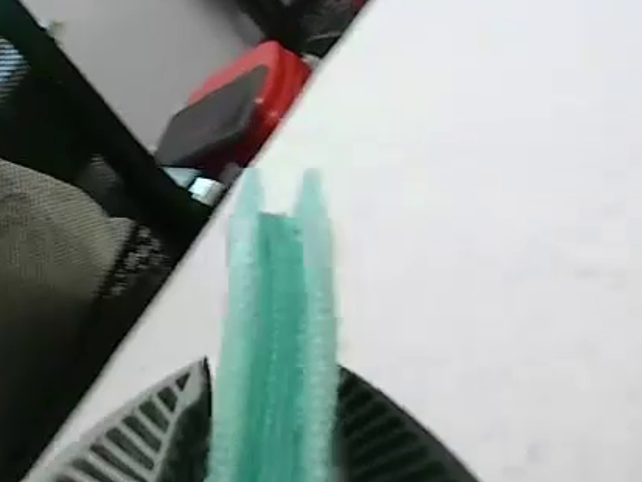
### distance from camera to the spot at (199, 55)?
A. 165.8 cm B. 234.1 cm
B

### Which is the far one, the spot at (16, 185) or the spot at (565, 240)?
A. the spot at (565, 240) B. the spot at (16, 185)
B

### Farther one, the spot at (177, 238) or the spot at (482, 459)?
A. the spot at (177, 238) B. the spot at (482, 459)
A

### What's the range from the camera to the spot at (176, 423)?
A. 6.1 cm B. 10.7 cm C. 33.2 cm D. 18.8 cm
B

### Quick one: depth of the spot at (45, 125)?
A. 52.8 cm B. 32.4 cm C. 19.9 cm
A

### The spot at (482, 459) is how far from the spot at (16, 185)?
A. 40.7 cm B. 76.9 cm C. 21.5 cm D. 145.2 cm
A

